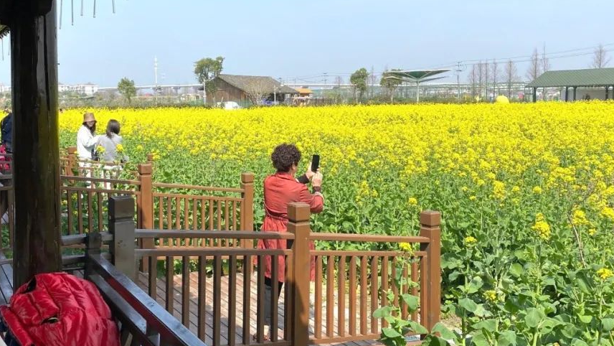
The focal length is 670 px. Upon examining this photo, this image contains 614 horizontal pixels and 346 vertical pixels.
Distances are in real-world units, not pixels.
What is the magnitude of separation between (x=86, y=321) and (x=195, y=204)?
4667mm

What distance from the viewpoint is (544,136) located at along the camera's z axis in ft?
47.3

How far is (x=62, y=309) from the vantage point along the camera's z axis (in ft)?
8.02

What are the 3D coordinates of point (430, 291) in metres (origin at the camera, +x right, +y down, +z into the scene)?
(0.95, 0.91, 5.22)

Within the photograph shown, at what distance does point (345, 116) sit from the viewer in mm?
23229

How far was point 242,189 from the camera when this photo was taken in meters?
7.63

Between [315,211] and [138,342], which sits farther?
[315,211]

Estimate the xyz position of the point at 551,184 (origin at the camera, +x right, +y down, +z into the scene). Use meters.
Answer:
(2.79, 0.13, 7.75)

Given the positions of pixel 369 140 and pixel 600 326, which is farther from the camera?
pixel 369 140

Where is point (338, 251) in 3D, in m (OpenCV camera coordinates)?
(0.22, 0.55, 4.68)

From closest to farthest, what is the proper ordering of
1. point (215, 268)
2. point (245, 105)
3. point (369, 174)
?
1. point (215, 268)
2. point (369, 174)
3. point (245, 105)

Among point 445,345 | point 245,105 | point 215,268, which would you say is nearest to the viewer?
point 445,345

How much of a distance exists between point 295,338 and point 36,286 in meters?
2.22

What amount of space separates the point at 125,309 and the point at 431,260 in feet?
9.80

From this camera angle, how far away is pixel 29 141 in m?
3.49

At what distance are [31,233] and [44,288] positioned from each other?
112 centimetres

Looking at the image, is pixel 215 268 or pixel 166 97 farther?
pixel 166 97

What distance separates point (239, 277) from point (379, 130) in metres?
10.1

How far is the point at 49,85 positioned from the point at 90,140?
710cm

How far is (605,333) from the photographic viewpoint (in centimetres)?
349

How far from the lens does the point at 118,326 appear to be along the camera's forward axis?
2.89 meters

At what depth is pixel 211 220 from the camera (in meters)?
7.17

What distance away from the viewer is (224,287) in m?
7.02
